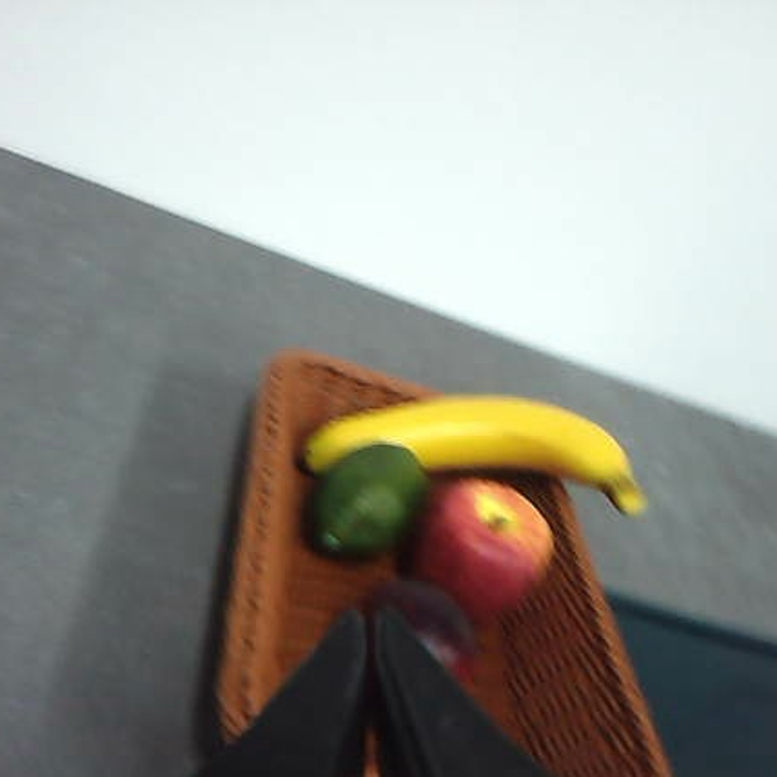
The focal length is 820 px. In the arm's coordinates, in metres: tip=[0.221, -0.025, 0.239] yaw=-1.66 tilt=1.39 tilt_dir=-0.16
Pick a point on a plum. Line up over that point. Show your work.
Plum: at (429, 609)
Spot straight below the gripper: below the picture
Gap right in the picture ≈ 0.082 m
Gap up in the picture ≈ 0.179 m
Picture right, in the arm's axes = (cos(yaw), sin(yaw)) = (cos(-1.66), sin(-1.66)) = (-0.089, -0.996)
Picture up, in the arm's axes = (-sin(yaw), cos(yaw)) = (0.996, -0.089)
Move = gap right × picture right + gap up × picture up = 0.082 × (-0.089, -0.996) + 0.179 × (0.996, -0.089) = (0.171, -0.098) m
New position = tip + move = (0.221, -0.025) + (0.171, -0.098) = (0.392, -0.123) m
Length of the move = √(0.171² + (-0.098)²) = 0.197 m
Lined up already (within 0.02 m)? 0.197 ≥ 0.02, so no
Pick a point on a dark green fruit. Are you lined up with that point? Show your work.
Dark green fruit: at (367, 496)
Spot straight below the gripper: below the picture
Gap right in the picture ≈ 0.055 m
Gap up in the picture ≈ 0.256 m
Picture right, in the arm's axes = (cos(yaw), sin(yaw)) = (cos(-1.66), sin(-1.66)) = (-0.089, -0.996)
Picture up, in the arm's axes = (-sin(yaw), cos(yaw)) = (0.996, -0.089)
Move = gap right × picture right + gap up × picture up = 0.055 × (-0.089, -0.996) + 0.256 × (0.996, -0.089) = (0.250, -0.078) m
New position = tip + move = (0.221, -0.025) + (0.250, -0.078) = (0.471, -0.103) m
Length of the move = √(0.250² + (-0.078)²) = 0.262 m
Lined up (within 0.02 m)? 0.262 ≥ 0.02, so no
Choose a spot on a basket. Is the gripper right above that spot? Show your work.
Basket: at (269, 547)
Spot straight below the gripper: below the picture
Gap right in the picture ≈ 0.010 m
Gap up in the picture ≈ 0.196 m
Picture right, in the arm's axes = (cos(yaw), sin(yaw)) = (cos(-1.66), sin(-1.66)) = (-0.089, -0.996)
Picture up, in the arm's axes = (-sin(yaw), cos(yaw)) = (0.996, -0.089)
Move = gap right × picture right + gap up × picture up = 0.010 × (-0.089, -0.996) + 0.196 × (0.996, -0.089) = (0.194, -0.027) m
New position = tip + move = (0.221, -0.025) + (0.194, -0.027) = (0.415, -0.052) m
Length of the move = √(0.194² + (-0.027)²) = 0.196 m
Lined up (within 0.02 m)? 0.196 ≥ 0.02, so no
